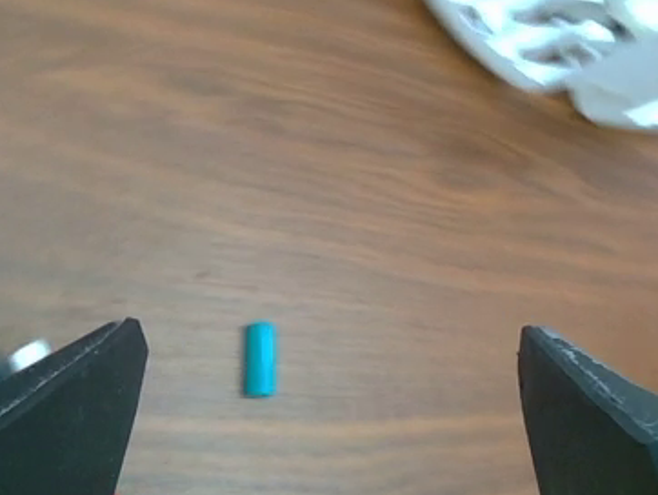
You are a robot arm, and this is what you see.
[INFO] point column 651, row 221 z-depth (cm): 44.1
[INFO] point column 331, row 113 z-depth (cm): 35.2
[INFO] farther one between point column 377, row 333 and point column 6, row 384: point column 377, row 333
